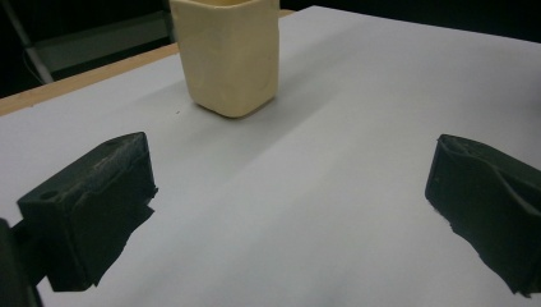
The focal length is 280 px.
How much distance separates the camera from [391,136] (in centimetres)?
26.8

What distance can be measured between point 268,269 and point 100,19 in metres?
1.711

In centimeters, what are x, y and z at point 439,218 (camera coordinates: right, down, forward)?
(12.0, 4.6, 19.4)

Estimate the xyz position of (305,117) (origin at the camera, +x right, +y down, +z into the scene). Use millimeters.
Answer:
(38, -38, 293)

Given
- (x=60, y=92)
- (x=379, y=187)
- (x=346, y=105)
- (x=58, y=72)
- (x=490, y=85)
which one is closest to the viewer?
(x=379, y=187)

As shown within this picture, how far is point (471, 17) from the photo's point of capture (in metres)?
0.532

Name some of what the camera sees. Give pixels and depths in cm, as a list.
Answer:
- cup [227, 54]: 23.7 cm

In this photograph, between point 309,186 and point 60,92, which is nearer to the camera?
point 309,186

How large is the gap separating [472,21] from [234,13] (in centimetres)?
55.2

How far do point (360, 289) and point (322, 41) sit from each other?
41.4cm

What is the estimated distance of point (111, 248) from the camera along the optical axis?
0.068 metres

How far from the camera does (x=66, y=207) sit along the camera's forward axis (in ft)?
0.180

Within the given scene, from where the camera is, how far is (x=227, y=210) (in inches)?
7.85

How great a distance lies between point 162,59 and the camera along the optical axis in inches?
16.41

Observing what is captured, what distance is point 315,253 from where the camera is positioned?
0.173 meters

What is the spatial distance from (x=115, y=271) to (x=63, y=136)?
0.177 meters

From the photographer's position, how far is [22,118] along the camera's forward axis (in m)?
0.295

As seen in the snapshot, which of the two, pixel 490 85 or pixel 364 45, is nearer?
pixel 490 85
